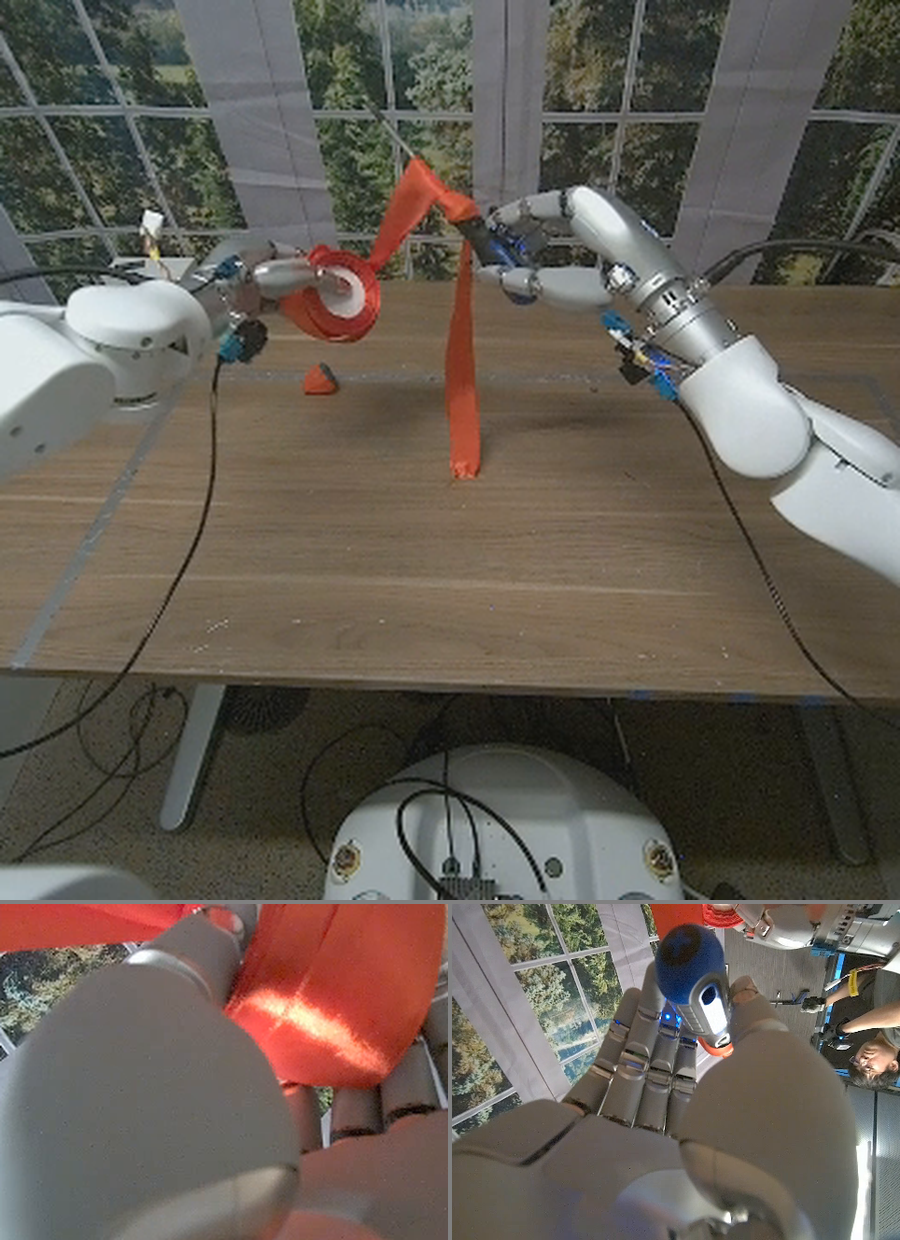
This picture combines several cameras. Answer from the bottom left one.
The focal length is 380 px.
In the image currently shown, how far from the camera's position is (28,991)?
0.559 m

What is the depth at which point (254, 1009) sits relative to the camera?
0.330 feet

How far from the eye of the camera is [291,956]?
94 mm

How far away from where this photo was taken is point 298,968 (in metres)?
0.094
